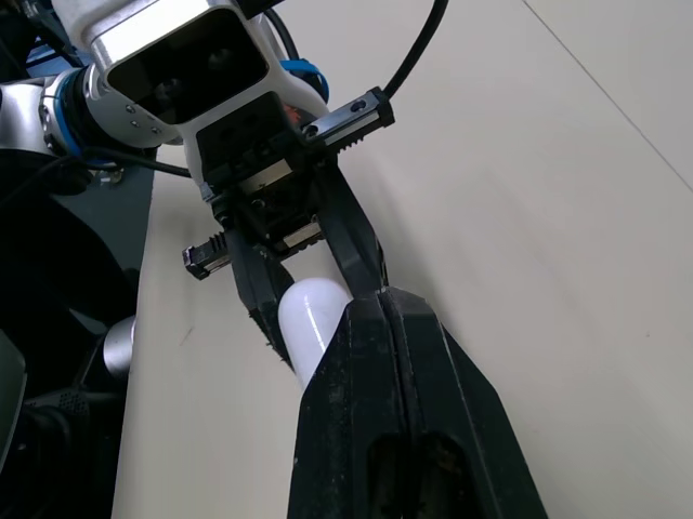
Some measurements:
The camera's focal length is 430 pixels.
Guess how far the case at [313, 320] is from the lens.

I'd estimate 4.0 inches.

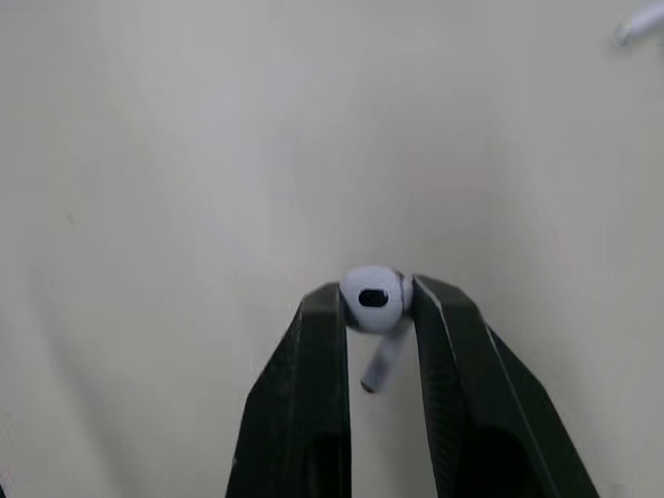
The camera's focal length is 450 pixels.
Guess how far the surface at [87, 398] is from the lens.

I'd estimate 6.3 inches.

